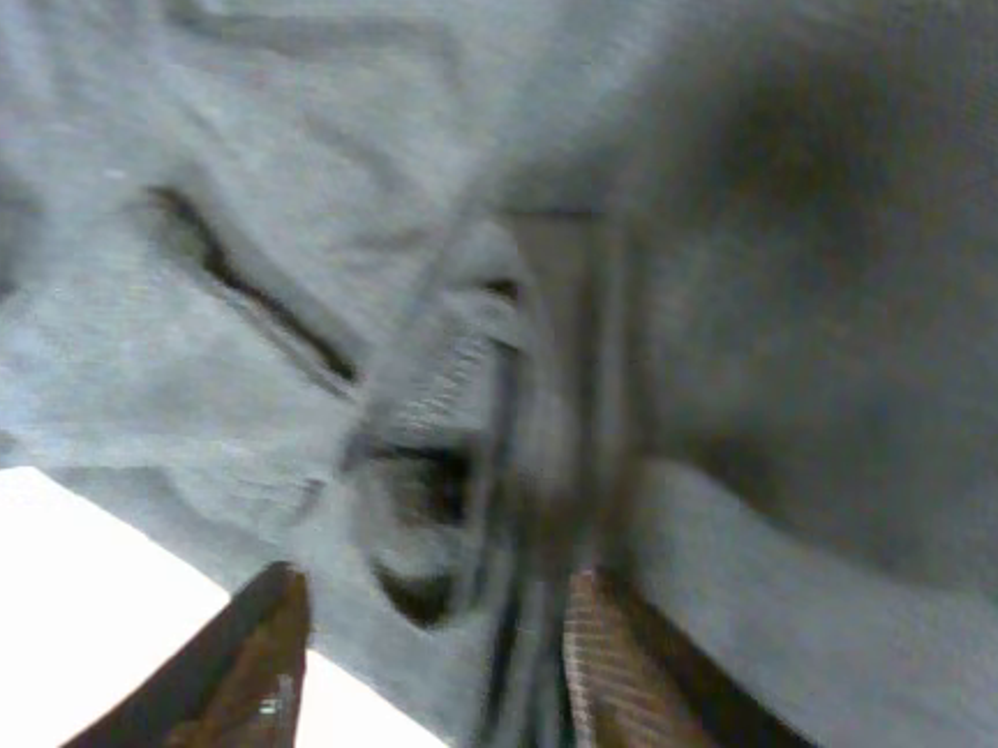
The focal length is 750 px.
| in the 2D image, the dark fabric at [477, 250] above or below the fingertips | above |
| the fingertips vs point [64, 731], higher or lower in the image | higher |
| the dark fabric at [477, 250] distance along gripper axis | 7.2 centimetres |
